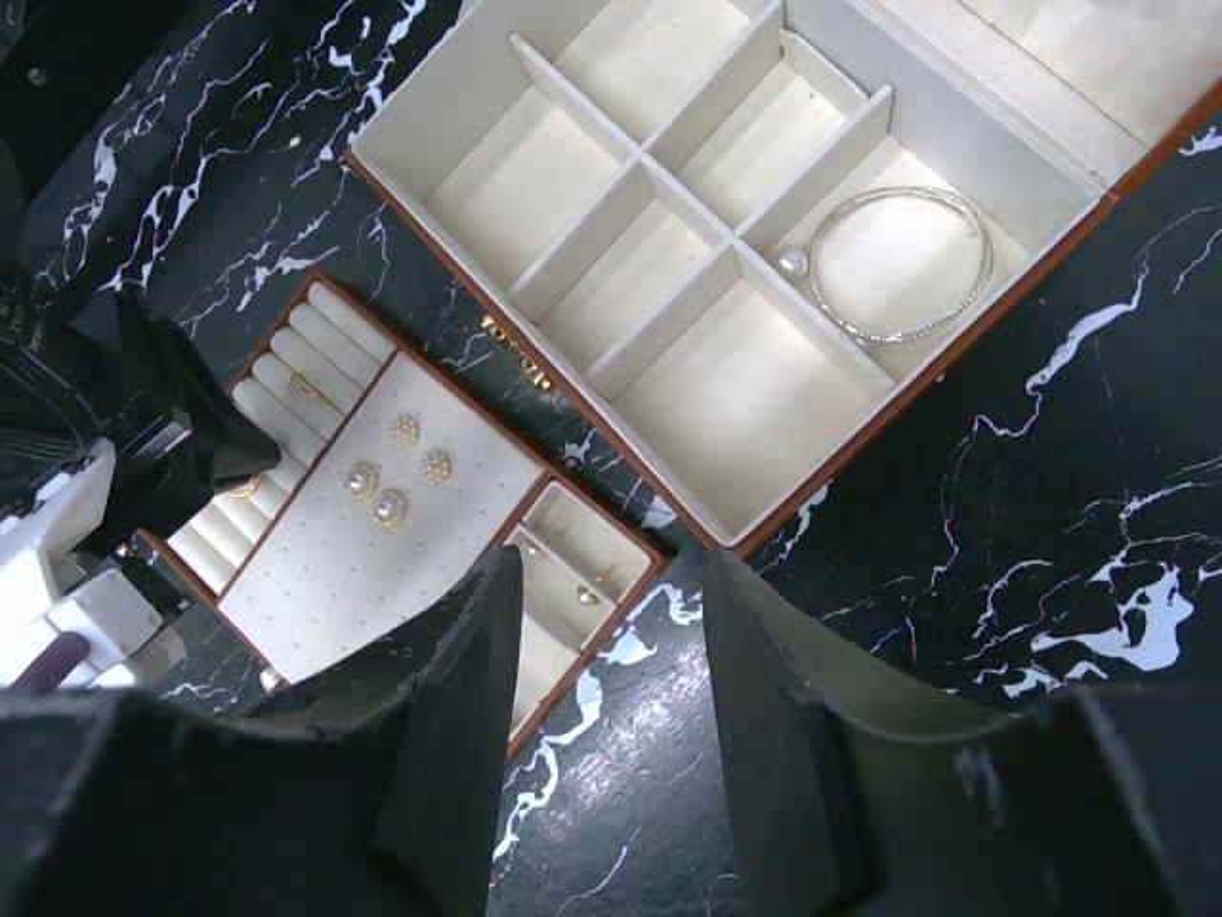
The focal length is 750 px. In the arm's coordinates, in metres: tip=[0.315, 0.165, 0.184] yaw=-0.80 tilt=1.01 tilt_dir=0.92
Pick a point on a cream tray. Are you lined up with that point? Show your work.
Cream tray: at (294, 562)
Spot straight below the gripper: (706, 559)
Offset right in the image ≈ -0.184 m
Offset up in the image ≈ -0.001 m
Image right, in the arm's axes = (cos(yaw), sin(yaw)) = (cos(-0.80), sin(-0.80)) = (0.697, -0.717)
Image up, in the arm's axes = (-sin(yaw), cos(yaw)) = (0.717, 0.697)
Move = offset right × image right + offset up × image up = -0.184 × (0.697, -0.717) + (-0.001) × (0.717, 0.697) = (-0.129, 0.131) m
Goal = tip + move = (0.315, 0.165) + (-0.129, 0.131) = (0.186, 0.296) m
Length of the move = √((-0.129)² + 0.131²) = 0.184 m
Lined up (within 0.02 m)? 0.184 ≥ 0.02, so no
